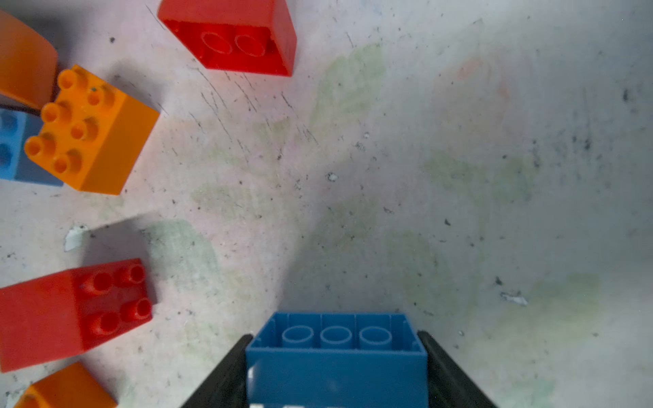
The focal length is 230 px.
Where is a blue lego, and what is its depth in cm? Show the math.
Position in the image: (323, 360)
Endpoints: (246, 360), (427, 360)
Size in the image = 427 - 246 = 181 px
Actual size: about 6.0 cm
Depth = focal length * actual size / size in the image = 230 * 6.0 / 181 = 7.6 cm
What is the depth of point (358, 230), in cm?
11.3
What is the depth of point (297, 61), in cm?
12.0
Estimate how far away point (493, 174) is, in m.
0.11
